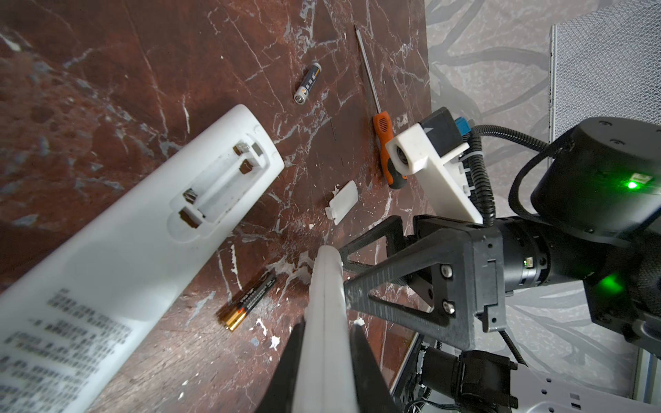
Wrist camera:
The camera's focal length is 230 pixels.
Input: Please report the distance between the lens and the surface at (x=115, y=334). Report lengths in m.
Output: 0.099 metres
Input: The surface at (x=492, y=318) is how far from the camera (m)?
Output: 0.145 metres
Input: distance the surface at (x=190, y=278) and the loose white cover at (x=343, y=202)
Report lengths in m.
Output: 0.159 metres
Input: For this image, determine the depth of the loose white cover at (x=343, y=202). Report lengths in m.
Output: 0.248 metres
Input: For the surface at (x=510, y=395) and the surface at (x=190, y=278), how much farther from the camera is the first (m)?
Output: 0.201 metres
